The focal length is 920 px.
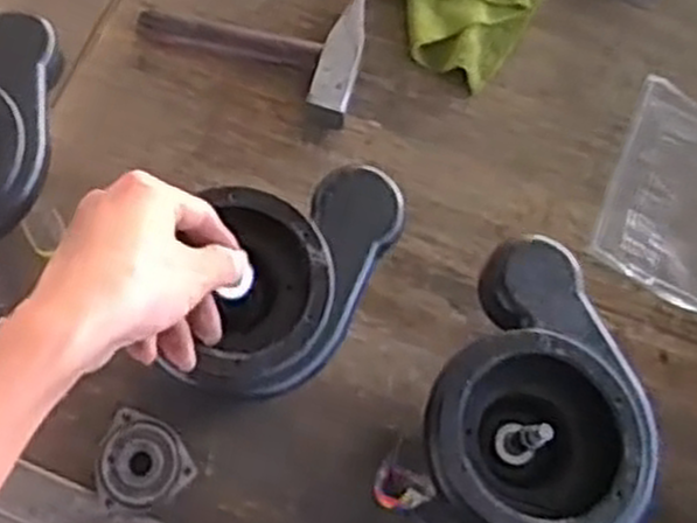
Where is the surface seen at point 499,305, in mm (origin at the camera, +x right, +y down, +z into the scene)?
(86, 23, 558)

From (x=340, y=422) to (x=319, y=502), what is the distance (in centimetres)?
5.6

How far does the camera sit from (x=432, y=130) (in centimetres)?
79.0

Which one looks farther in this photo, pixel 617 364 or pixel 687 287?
pixel 687 287

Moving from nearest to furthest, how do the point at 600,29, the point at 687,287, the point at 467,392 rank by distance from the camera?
1. the point at 467,392
2. the point at 687,287
3. the point at 600,29

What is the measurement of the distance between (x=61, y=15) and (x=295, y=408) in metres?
0.394

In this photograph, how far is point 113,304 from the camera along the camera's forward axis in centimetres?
41.5

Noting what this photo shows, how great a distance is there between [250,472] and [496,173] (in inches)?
12.13

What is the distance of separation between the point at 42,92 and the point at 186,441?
0.275 m

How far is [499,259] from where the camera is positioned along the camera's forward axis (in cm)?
56.3

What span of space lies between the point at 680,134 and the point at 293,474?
418 millimetres

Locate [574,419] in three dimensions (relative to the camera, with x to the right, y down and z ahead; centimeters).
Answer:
(12.2, 8.4, 54.1)

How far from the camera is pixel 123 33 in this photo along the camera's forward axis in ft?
2.577

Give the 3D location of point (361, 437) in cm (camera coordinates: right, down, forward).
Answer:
(0.7, 12.4, 70.2)

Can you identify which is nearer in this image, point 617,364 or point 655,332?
point 617,364

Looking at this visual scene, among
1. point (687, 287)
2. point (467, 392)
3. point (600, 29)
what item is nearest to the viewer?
point (467, 392)

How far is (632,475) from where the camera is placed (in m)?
0.528

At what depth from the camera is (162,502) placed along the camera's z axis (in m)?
0.673

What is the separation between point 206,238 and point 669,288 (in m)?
0.408

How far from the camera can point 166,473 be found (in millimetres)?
677

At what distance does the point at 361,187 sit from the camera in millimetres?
560

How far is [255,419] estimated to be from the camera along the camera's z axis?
690 mm
